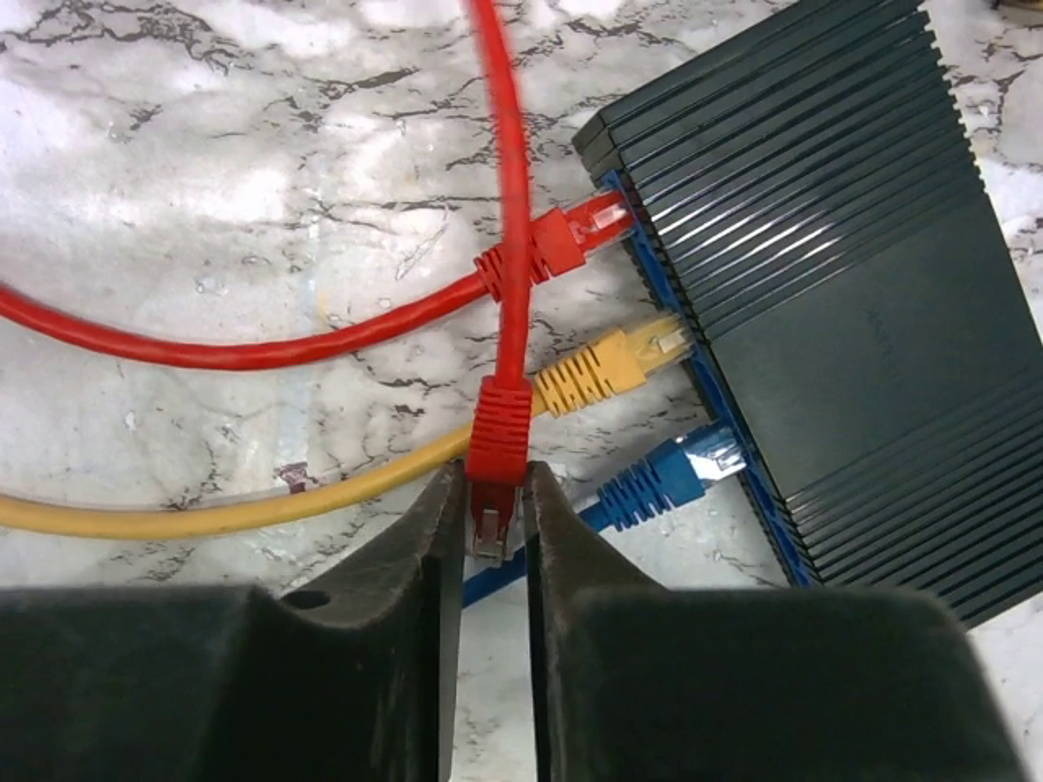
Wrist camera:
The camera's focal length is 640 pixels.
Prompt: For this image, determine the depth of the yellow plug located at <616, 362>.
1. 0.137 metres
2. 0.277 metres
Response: 1

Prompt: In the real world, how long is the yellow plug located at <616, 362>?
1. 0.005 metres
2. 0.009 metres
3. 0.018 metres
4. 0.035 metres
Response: 4

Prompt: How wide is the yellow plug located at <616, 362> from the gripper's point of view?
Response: 0.013 metres

